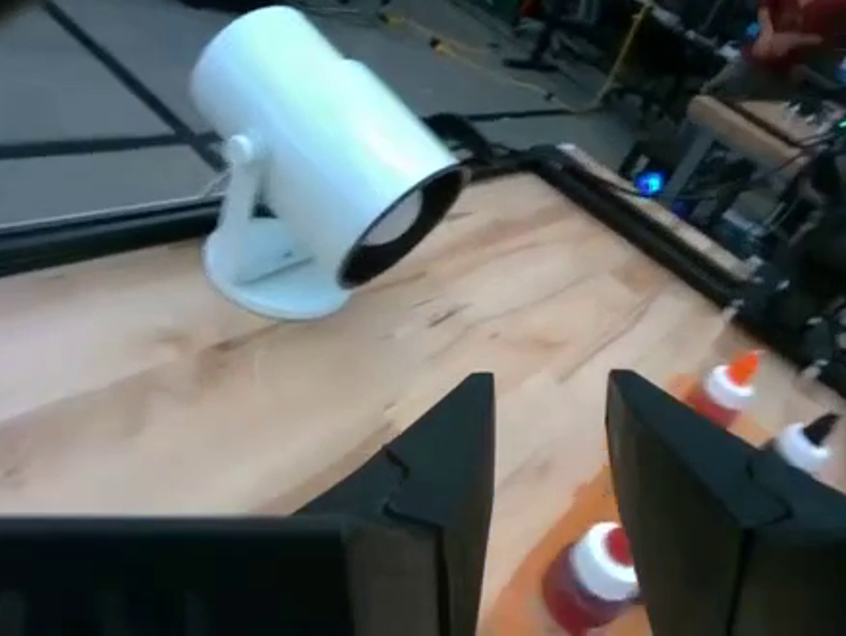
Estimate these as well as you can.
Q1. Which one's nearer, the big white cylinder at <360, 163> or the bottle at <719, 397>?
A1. big white cylinder

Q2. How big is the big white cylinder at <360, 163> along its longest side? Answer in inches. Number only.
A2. 6.7

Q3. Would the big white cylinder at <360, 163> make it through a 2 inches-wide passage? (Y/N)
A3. N

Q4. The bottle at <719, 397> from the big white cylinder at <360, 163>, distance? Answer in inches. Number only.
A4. 10.4

